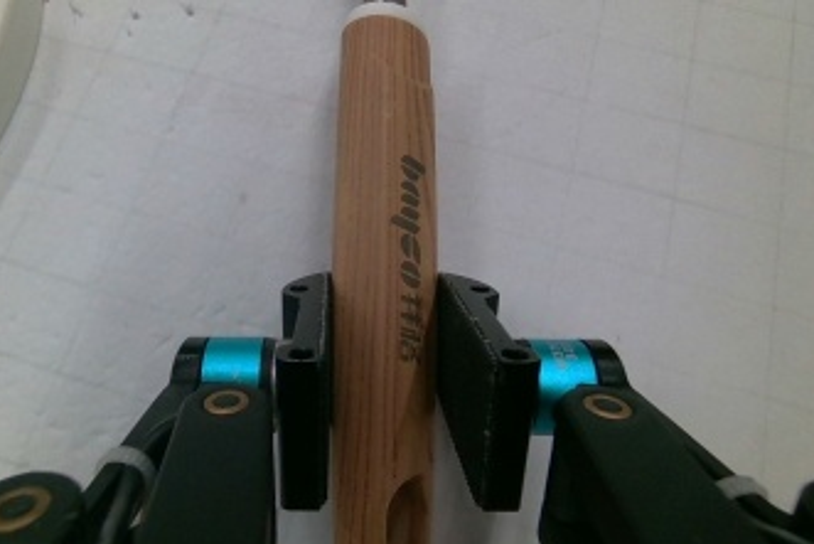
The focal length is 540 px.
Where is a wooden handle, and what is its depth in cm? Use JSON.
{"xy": [384, 185], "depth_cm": 9.1}
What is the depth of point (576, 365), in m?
0.073
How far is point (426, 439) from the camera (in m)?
0.083
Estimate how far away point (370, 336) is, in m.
0.083
